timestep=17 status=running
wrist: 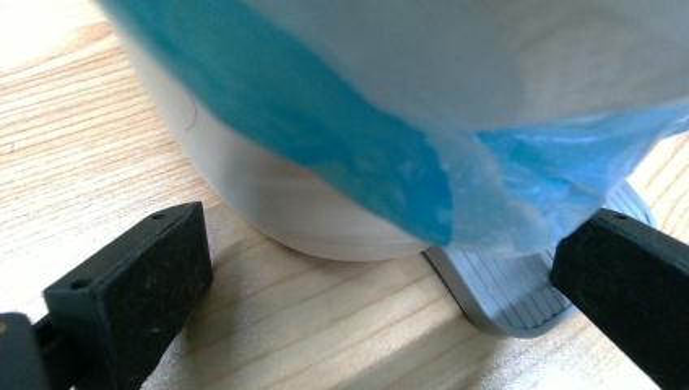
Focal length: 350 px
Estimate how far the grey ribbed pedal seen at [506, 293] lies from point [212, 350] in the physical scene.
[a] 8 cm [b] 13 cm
[a]
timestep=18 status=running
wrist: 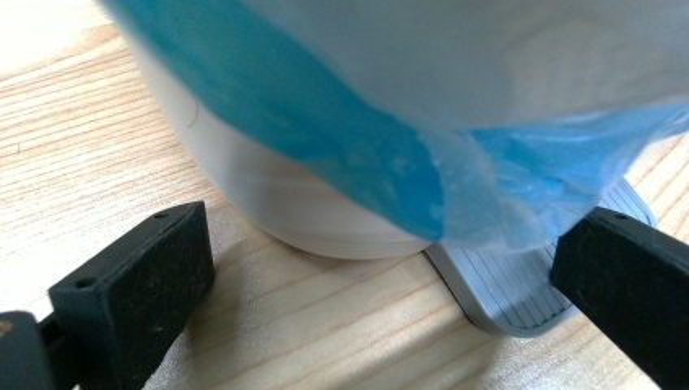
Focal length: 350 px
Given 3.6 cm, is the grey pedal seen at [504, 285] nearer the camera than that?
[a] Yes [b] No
[b]
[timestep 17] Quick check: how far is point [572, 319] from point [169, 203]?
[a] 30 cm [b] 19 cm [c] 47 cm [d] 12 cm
[d]
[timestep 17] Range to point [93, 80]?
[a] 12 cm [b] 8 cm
[a]
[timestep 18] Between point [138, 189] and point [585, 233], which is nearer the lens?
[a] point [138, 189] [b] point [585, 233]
[b]
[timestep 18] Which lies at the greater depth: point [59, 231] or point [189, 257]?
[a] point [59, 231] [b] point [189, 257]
[a]
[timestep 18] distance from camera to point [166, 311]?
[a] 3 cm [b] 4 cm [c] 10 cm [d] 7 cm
[d]
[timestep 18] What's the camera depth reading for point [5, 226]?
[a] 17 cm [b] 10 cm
[b]
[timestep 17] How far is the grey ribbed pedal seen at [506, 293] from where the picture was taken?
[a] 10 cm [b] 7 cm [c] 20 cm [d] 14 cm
[a]
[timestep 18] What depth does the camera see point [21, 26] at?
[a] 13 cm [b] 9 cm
[a]
